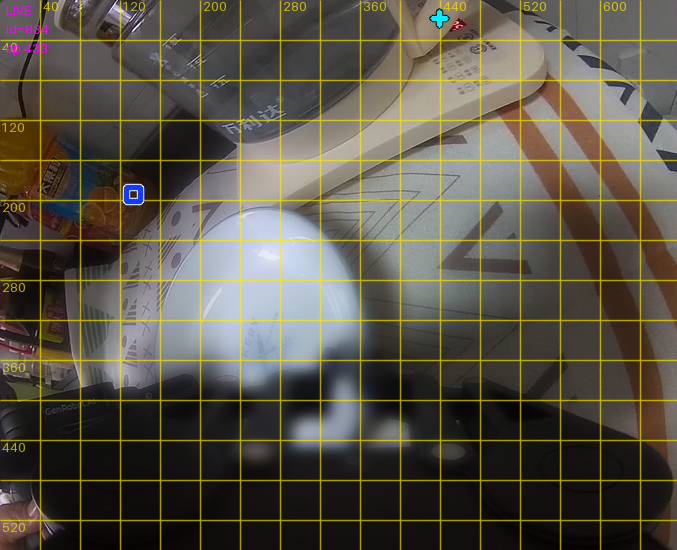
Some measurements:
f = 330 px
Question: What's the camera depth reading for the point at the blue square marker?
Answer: about 32.0 centimeters

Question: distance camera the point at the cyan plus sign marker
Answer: about 13.0 centimeters

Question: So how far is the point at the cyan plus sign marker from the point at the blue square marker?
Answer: about 34.9 centimeters

